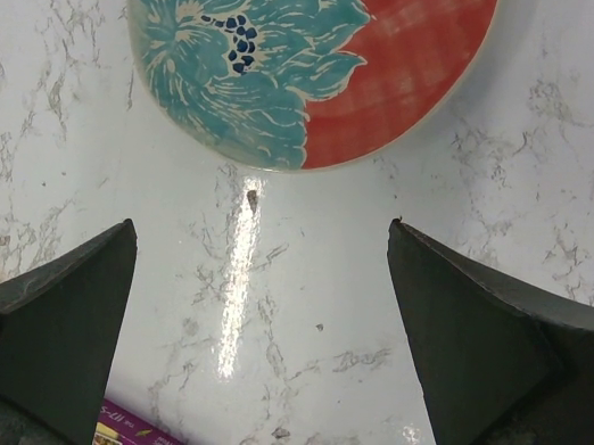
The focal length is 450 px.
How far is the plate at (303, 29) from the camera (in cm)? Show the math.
True size ≈ 20.4 cm
Opposite edges: (130, 34), (485, 34)
Size in pixels = 485 - 130 = 355 px
Depth = focal length · true size / size in pixels = 450 · 20.4 / 355 = 25.9 cm
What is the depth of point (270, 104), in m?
0.263
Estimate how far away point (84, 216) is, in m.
0.353
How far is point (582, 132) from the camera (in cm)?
24.2
